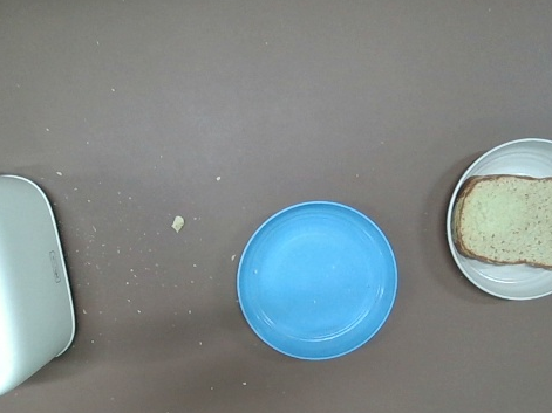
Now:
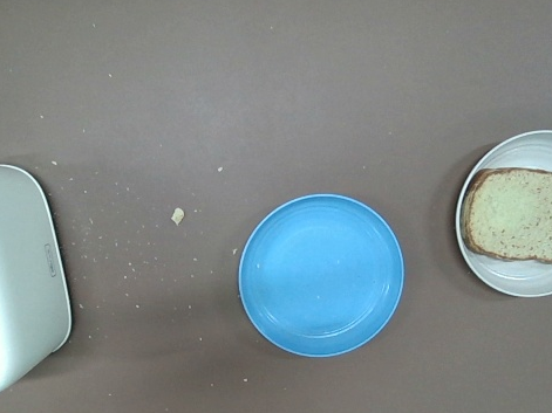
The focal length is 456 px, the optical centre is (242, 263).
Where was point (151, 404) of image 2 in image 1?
[153, 407]
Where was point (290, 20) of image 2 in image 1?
[284, 36]
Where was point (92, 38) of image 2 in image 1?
[95, 54]
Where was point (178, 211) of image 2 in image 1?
[178, 219]
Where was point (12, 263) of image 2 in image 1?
[19, 268]
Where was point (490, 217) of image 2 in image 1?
[480, 222]
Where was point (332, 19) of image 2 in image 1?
[324, 34]
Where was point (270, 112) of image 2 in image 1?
[266, 124]
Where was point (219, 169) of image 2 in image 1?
[218, 178]
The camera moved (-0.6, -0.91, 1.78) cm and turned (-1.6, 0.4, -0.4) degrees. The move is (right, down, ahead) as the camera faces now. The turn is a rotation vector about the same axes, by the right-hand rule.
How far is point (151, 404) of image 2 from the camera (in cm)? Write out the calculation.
Match in image 1: (153, 407)
Lens distortion: small
With the camera's turn undone = (153, 407) rotated by (1.6, -0.4, 0.4) degrees = (149, 393)
Shift in y = 393 - 404 = -11 px
Pixels from centre = 393 - 263 = 130 px
Depth = (focal length * move down - pixels from centre * move ahead) / shift = (456 * (-0.91) - 130 * 1.78) / (-11) = (-414.96 - 231.4) / (-11) = -646.36 / (-11) = 58.8 cm
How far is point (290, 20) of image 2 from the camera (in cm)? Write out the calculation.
Match in image 1: (284, 36)
Lens distortion: small
With the camera's turn undone = (284, 36) rotated by (1.6, -0.4, 0.4) degrees = (283, 20)
Shift in x = 283 - 290 = -7 px, too small to triangulate
Depth ~ 51.9 cm
